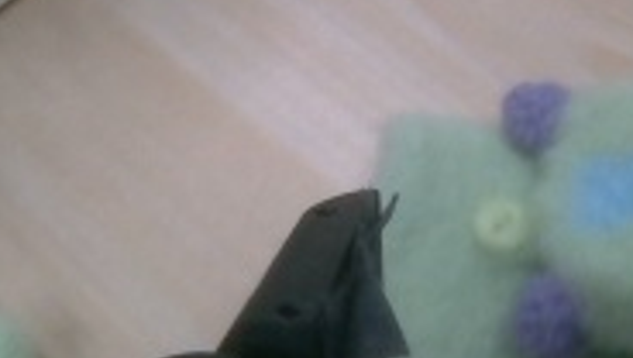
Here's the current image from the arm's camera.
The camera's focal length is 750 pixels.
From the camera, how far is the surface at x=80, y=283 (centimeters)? about 18.3 cm
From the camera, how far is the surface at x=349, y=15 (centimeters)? about 19.8 cm
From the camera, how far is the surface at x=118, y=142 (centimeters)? about 19.8 cm
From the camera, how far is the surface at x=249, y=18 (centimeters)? about 20.6 cm
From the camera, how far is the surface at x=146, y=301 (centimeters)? about 17.6 cm
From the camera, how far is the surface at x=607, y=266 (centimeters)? about 12.6 cm
